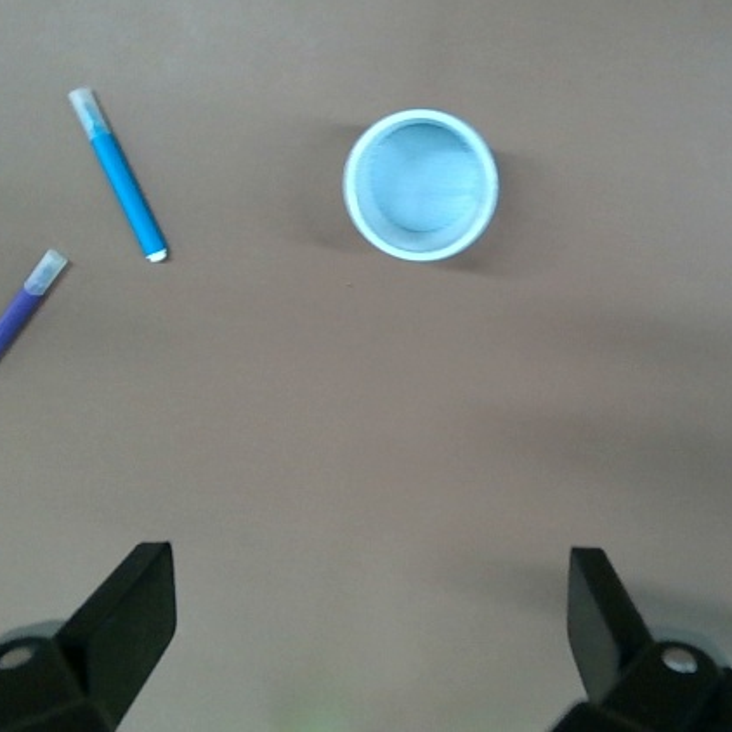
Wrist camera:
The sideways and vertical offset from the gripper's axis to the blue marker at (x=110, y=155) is 21.8 cm to the left and 14.1 cm up.
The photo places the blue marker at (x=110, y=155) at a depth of 49.4 cm.
